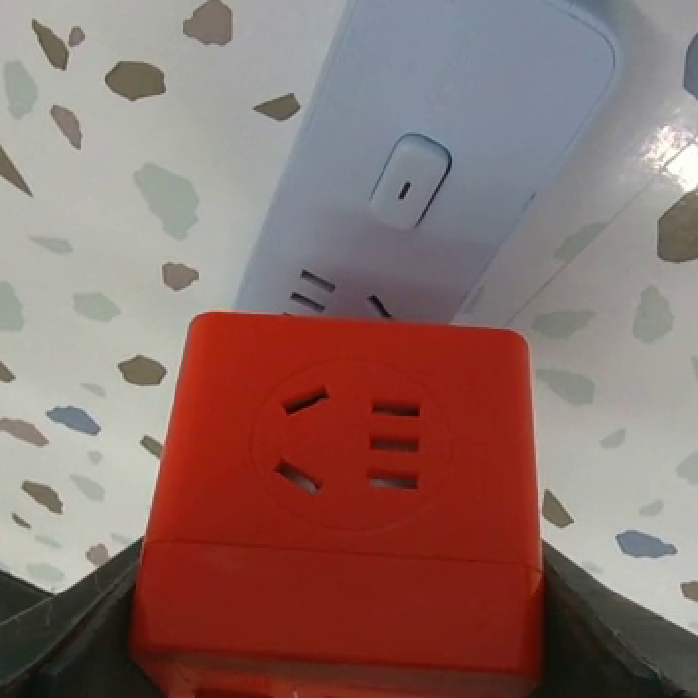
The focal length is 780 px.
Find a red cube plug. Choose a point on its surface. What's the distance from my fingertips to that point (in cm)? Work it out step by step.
Where the fingertips would meet: pixel (341, 545), depth ~ 14.9 cm
Red cube plug: pixel (340, 499), depth ~ 11.6 cm
Forward = object depth - fingertip depth = 11.6 - 14.9 = -3.3 cm
Right of the fingertips ~ 0.0 cm
Down from the fingertips ~ -1.1 cm
Distance = sqrt(forward**2 + right**2 + down**2) = sqrt((-3.3)**2 + 0.0**2 + (-1.1)**2) = 3.5 cm
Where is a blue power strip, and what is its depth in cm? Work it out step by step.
Location: (462, 125)
Edge pixels: (312, 102), (540, 191)
Size in pixels = sqrt((540 - 312)**2 + (191 - 102)**2) = 245 px
Real size ~ 4.3 cm
Depth = focal length * real size / size in pixels = 780 * 4.3 / 245 = 13.7 cm
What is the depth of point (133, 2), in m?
0.155
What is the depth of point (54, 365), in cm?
24.4
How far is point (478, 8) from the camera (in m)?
0.117
